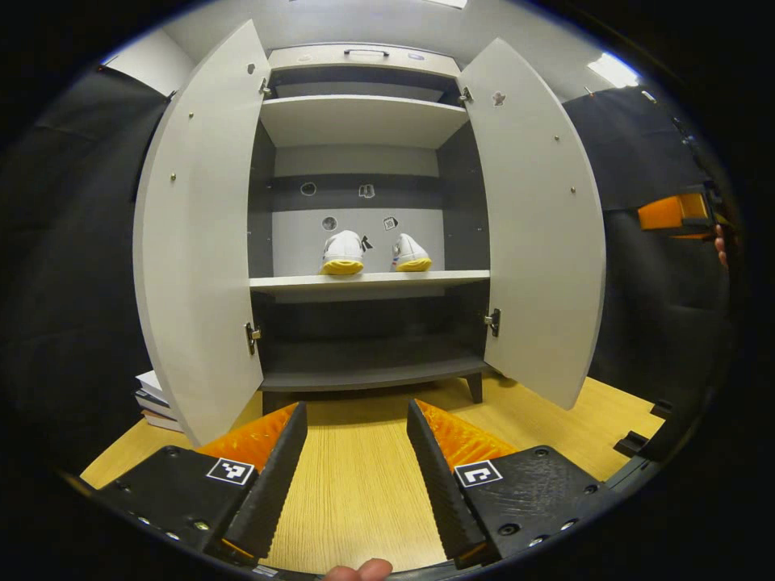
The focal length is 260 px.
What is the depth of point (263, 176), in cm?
51.3
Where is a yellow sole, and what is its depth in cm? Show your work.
Position in the image: (339, 267)
Edge pixels: (322, 267), (362, 267)
Size in the image = 362 − 322 = 40 px
Real size ≈ 6.4 cm
Depth = focal length × real size / size in the image = 260 × 6.4 / 40 = 41.6 cm
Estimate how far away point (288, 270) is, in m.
0.677
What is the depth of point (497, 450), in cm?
8.0
